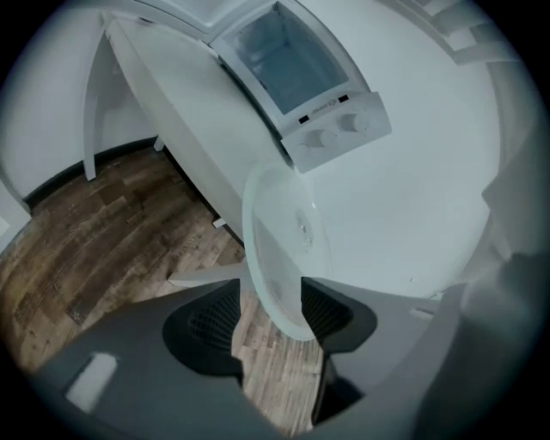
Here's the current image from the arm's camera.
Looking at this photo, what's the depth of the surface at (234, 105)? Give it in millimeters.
178 millimeters
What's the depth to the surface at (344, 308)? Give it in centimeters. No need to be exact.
5 centimeters
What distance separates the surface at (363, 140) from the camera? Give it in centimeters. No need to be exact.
22 centimeters
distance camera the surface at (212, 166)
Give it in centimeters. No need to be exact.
11 centimeters
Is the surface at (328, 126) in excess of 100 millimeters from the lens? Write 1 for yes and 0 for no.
1
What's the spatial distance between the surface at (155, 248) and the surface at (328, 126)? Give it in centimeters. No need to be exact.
87 centimeters
